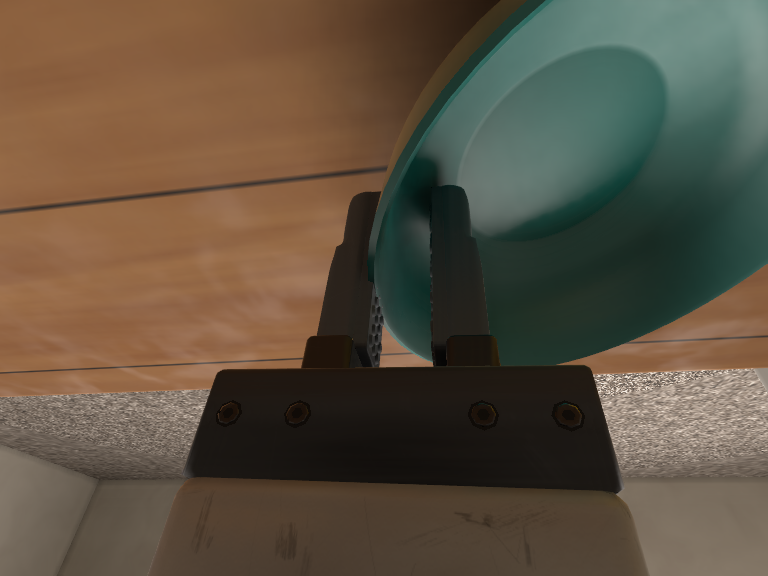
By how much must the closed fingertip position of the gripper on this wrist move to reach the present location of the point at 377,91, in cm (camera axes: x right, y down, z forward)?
(-1.0, -3.8, 0.1)

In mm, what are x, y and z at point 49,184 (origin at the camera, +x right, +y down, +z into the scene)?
(-136, -42, 162)

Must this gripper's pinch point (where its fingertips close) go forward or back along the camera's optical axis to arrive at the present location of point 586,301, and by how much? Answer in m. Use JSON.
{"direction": "forward", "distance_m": 0.036}

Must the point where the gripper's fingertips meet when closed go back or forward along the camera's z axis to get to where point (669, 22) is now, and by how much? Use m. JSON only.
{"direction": "back", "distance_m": 0.027}

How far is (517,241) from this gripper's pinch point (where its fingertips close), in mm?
52

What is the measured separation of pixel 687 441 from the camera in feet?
8.75

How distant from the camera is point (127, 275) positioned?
207mm

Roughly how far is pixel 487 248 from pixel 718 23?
0.09m

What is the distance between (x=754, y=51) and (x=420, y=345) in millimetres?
122

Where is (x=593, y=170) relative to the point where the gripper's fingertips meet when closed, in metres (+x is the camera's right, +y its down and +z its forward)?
(0.063, -0.015, 0.008)

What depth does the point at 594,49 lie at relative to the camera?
10.5cm

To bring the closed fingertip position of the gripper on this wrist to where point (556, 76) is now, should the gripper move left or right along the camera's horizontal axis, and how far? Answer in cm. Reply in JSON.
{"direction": "right", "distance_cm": 3.9}

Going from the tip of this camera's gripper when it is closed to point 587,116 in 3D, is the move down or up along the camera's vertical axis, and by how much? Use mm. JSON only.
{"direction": "up", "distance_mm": 26}

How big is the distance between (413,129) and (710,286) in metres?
0.14

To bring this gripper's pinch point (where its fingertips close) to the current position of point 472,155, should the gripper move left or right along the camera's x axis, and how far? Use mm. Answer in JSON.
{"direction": "right", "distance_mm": 19}

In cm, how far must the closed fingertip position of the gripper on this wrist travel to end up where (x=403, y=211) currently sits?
0.8

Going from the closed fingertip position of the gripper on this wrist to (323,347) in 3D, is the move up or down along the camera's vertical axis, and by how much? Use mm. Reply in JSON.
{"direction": "down", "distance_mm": 38}

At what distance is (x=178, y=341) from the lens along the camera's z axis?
10.16 inches

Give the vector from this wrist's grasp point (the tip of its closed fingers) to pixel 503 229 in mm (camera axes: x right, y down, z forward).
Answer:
(36, 4, 21)

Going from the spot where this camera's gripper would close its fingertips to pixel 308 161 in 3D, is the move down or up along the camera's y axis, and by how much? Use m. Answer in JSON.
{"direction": "up", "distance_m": 0.022}
